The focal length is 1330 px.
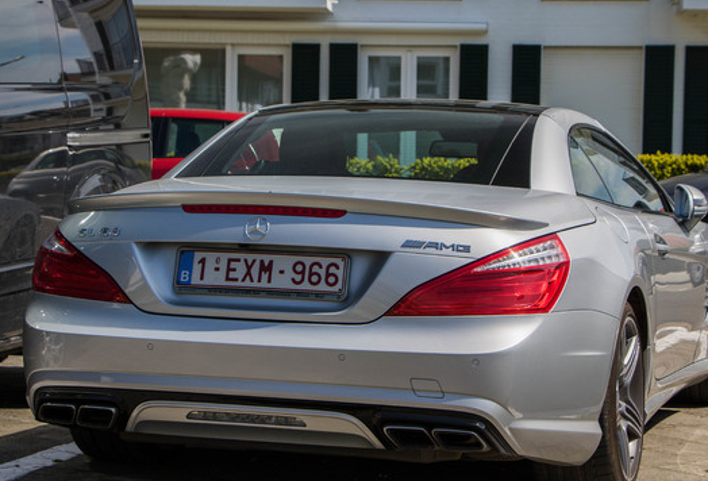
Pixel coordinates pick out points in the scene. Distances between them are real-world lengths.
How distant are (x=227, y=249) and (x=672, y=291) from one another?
2.10 meters

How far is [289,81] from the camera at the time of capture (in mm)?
24563

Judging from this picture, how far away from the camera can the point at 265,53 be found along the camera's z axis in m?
24.6

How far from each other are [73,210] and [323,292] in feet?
3.31

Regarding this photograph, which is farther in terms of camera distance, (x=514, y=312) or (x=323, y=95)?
(x=323, y=95)

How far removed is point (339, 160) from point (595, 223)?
99cm

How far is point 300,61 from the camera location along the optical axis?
79.5 feet

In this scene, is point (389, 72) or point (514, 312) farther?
point (389, 72)

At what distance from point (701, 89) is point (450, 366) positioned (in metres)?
20.7

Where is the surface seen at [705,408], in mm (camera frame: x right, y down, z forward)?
(1760, 841, 6649)

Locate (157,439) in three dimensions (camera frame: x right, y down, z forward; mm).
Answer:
(-617, 625, 4190)

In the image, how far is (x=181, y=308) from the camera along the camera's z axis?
13.2 ft

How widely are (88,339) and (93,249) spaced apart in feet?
1.00

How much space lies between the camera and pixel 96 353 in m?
4.06

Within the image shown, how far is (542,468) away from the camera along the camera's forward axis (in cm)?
443

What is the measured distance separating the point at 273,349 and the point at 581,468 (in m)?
1.19

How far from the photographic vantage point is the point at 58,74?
6.25 metres

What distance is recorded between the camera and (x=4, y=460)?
5078 mm

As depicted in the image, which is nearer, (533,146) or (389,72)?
(533,146)

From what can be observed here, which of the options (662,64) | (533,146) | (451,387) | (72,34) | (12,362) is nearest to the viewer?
(451,387)

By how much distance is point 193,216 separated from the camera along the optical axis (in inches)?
161

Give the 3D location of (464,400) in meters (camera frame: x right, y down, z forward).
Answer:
(0.31, 0.46, 3.80)

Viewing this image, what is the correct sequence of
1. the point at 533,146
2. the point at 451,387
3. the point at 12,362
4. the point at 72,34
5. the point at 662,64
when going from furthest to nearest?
1. the point at 662,64
2. the point at 12,362
3. the point at 72,34
4. the point at 533,146
5. the point at 451,387
